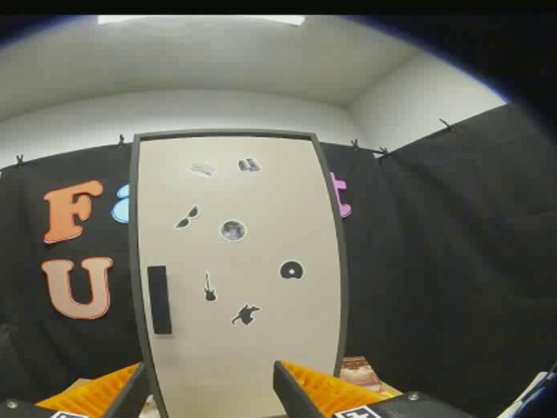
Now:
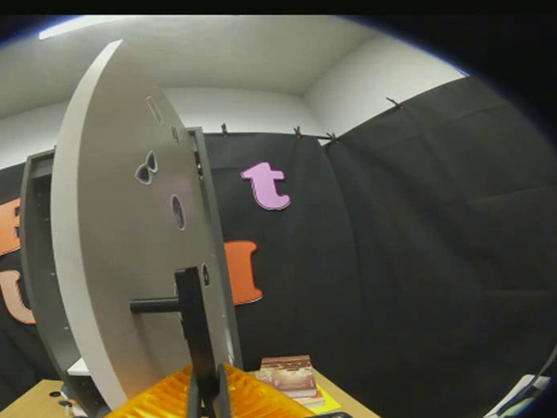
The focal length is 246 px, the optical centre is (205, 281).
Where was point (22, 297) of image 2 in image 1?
[72, 289]
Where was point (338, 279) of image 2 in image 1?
[387, 286]
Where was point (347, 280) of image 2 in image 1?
[394, 287]
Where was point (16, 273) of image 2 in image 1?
[69, 264]
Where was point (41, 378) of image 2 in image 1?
[83, 374]
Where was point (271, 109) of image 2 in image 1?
[327, 119]
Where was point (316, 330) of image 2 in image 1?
[365, 332]
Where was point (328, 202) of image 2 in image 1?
[382, 214]
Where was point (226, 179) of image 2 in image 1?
hidden
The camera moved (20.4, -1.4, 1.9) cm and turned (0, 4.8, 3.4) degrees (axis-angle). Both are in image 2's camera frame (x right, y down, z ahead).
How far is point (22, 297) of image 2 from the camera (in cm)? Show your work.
In image 1: (72, 289)
Lens distortion: too large to triangulate
Estimated depth ~ 84.0 cm
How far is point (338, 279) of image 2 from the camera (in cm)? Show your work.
In image 1: (387, 286)
Lens distortion: too large to triangulate
Estimated depth ~ 95.7 cm
